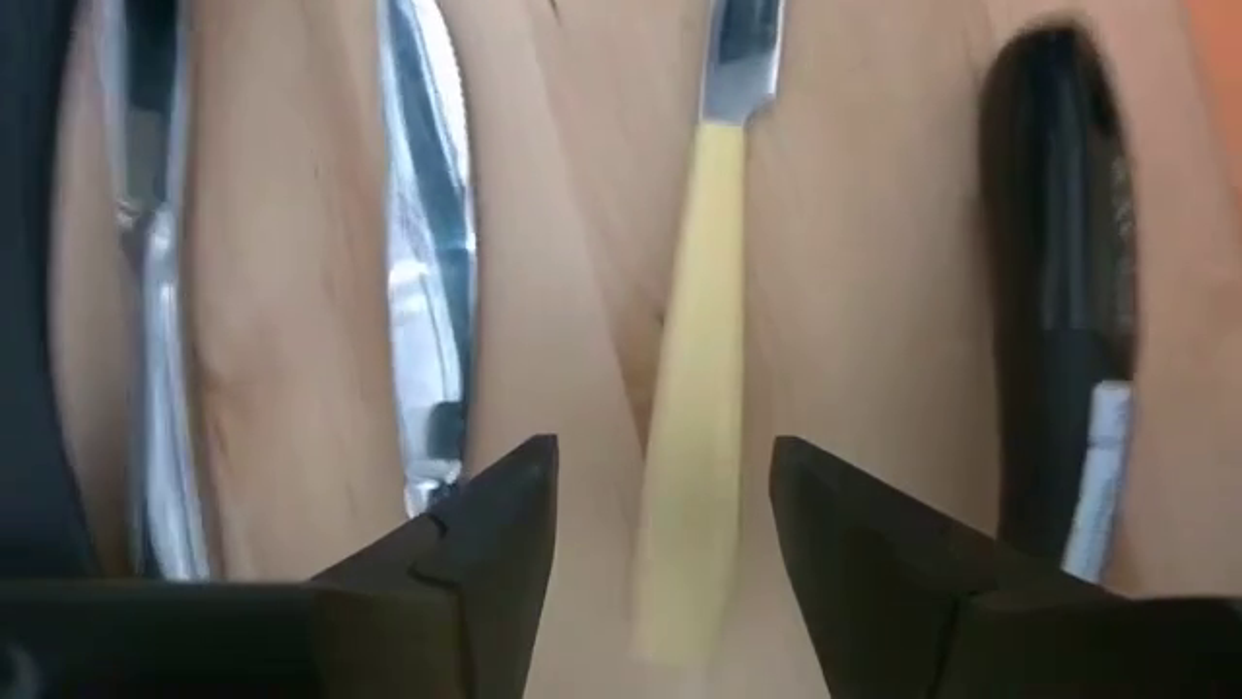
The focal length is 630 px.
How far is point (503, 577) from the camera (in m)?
0.068
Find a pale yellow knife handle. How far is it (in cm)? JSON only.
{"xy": [691, 482], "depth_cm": 13.1}
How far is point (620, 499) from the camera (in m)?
0.137
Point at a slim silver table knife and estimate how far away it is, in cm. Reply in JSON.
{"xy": [420, 76], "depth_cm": 13.2}
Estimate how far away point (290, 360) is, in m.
0.140
